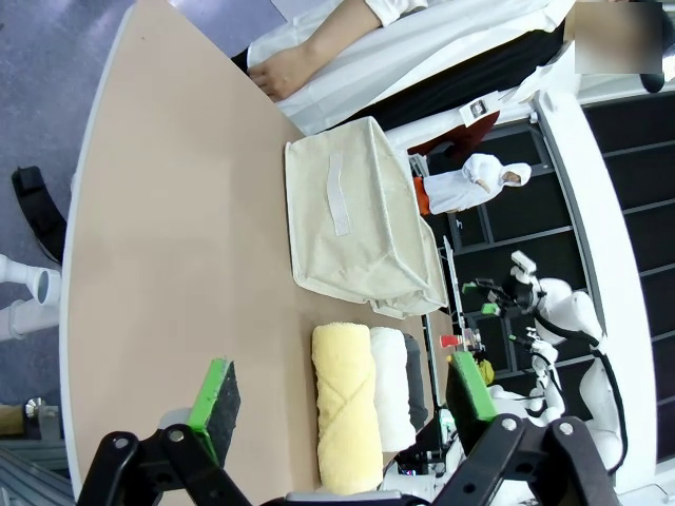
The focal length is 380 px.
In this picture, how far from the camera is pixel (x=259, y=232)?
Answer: around 43.9 centimetres
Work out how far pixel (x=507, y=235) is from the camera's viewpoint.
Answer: around 399.5 centimetres
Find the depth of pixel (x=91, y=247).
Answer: around 22.3 centimetres
